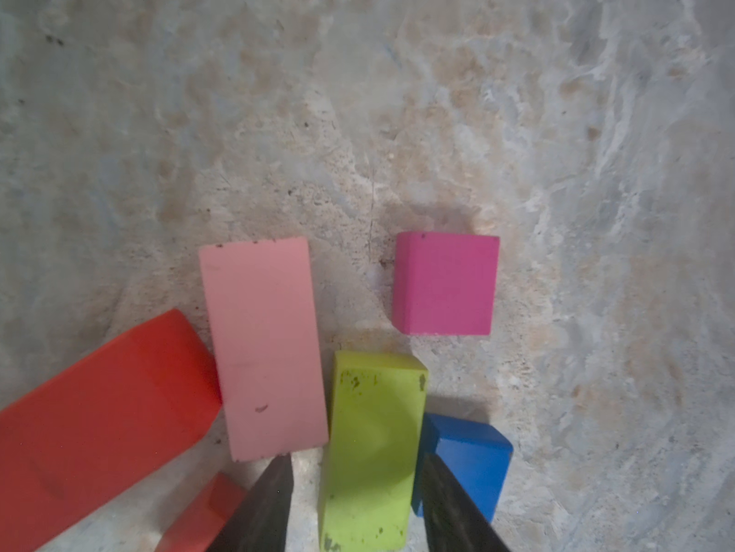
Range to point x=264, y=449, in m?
0.090 m.
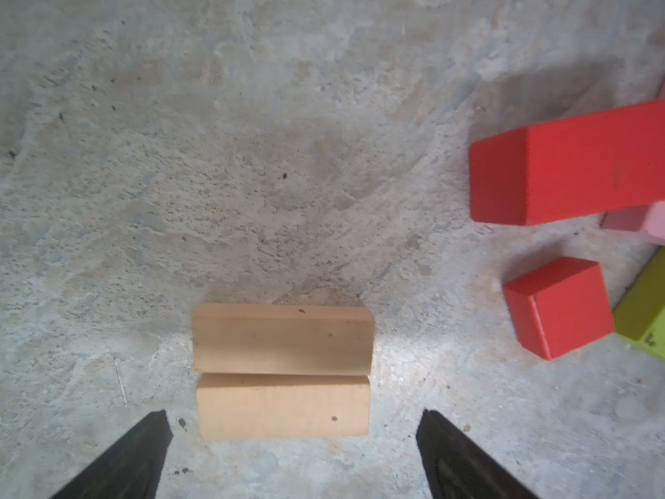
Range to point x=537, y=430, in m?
0.151 m.
